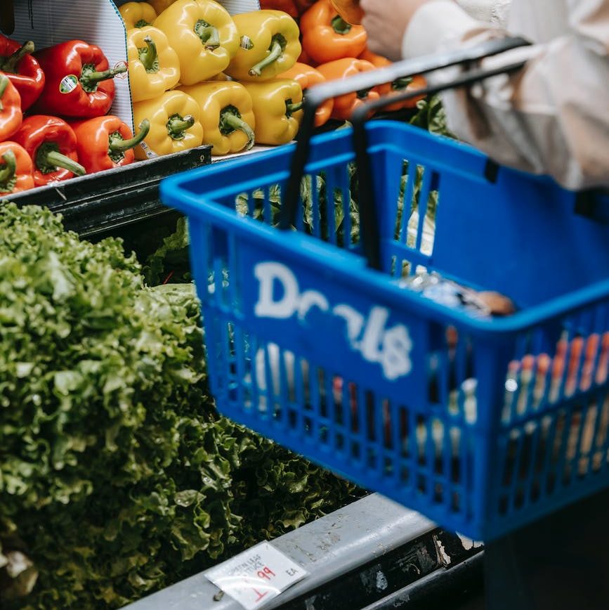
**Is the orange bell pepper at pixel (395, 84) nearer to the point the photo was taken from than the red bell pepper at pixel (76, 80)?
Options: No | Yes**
No

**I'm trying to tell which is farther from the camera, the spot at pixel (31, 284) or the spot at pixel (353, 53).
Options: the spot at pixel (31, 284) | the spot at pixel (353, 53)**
the spot at pixel (353, 53)

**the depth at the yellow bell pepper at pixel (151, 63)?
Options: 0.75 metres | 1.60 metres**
1.60 metres

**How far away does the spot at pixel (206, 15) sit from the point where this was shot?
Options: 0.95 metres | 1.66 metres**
1.66 metres

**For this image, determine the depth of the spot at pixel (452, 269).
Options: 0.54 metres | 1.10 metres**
1.10 metres

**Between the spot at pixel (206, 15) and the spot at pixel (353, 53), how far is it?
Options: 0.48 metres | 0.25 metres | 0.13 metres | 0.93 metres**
0.25 metres

